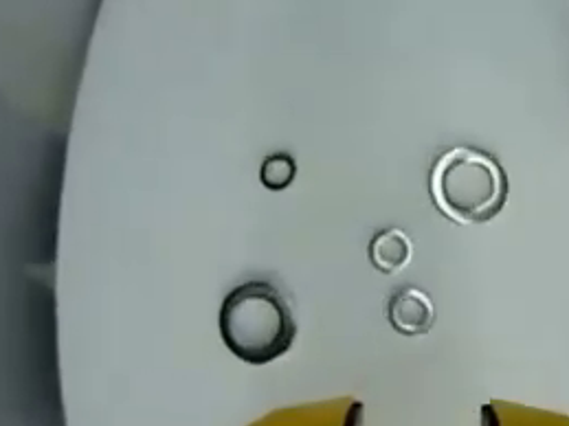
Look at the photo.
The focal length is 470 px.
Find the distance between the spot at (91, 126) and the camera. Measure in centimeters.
Close to 25.5 centimeters.
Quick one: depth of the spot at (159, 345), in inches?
Approximately 8.2 inches.
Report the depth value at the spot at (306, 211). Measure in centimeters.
20.7 centimeters, roughly.
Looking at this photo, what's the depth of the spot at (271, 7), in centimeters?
Roughly 24.5 centimeters.
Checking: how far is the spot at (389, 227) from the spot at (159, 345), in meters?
It's about 0.120 meters.
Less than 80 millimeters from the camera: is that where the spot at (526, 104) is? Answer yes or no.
No
